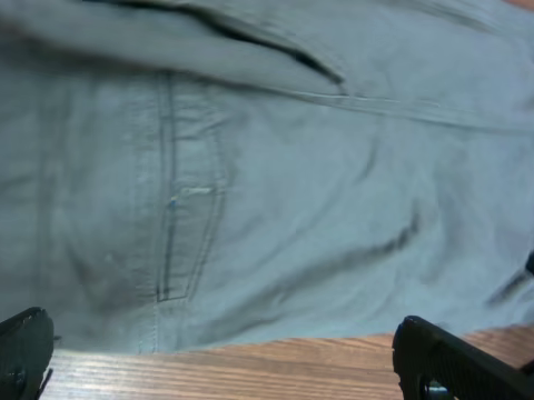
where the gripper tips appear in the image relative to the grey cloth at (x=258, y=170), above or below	below
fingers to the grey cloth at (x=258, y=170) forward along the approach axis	15.1 cm
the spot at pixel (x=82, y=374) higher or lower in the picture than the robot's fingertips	lower
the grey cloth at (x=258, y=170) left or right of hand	right
